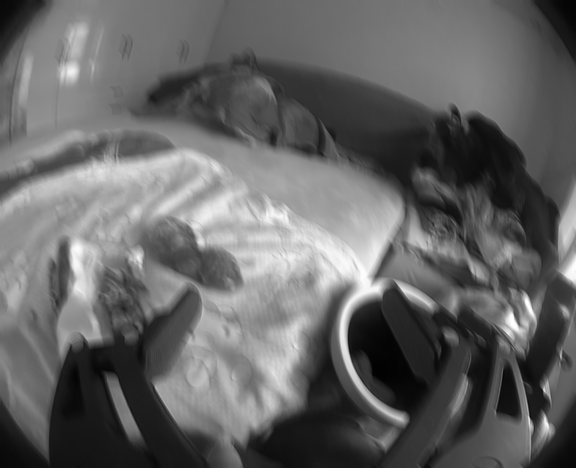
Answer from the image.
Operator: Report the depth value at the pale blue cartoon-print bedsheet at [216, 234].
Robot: 0.367 metres
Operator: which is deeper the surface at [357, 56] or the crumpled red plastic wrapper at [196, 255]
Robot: The surface at [357, 56]
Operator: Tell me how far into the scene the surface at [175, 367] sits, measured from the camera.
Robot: 0.169 metres
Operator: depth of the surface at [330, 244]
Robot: 0.457 metres
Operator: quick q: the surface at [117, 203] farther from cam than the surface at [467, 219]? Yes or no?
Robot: No
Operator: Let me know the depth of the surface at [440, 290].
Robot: 0.851 metres
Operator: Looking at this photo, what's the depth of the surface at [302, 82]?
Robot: 1.567 metres
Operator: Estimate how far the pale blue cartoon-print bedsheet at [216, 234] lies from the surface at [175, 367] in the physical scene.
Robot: 0.237 metres
